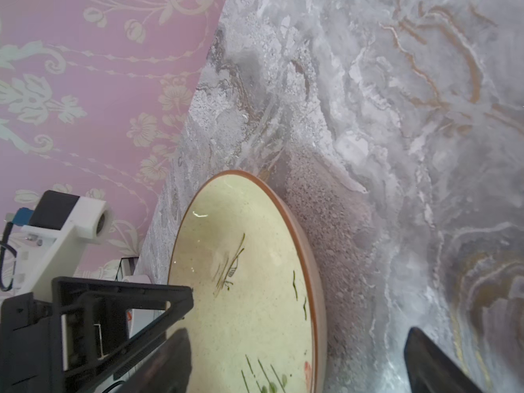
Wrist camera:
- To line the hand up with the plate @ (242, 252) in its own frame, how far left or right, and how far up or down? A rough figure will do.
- 42mm to the left / 44mm down
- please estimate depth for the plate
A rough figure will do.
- roughly 209mm
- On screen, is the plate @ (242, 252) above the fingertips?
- yes
